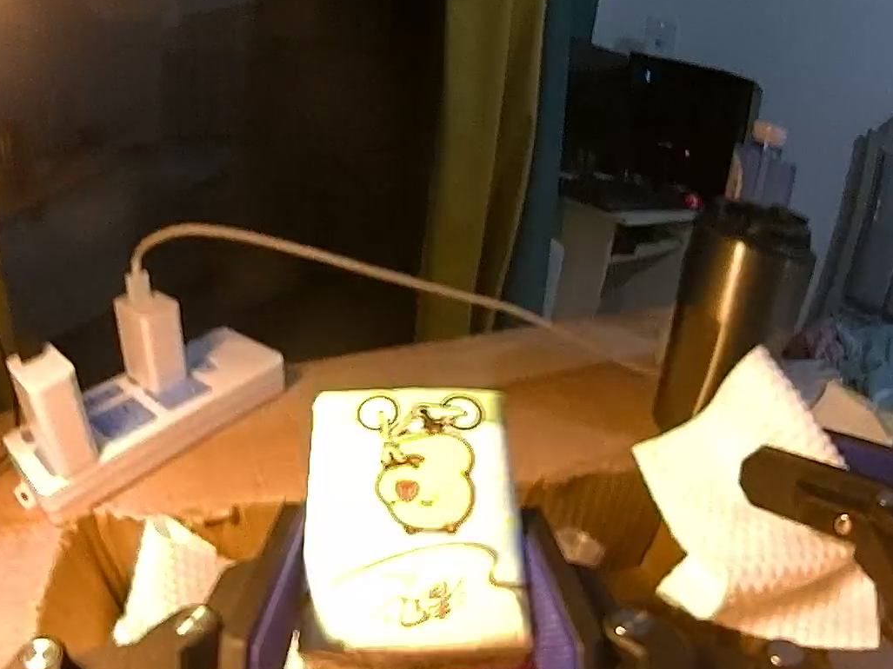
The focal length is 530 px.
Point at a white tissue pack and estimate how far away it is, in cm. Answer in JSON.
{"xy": [413, 531], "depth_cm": 10.3}
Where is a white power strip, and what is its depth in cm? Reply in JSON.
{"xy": [235, 374], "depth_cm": 33.4}
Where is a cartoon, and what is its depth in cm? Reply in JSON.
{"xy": [428, 460], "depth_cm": 11.4}
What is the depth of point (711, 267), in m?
0.276
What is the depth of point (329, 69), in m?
0.691
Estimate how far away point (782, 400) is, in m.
0.129
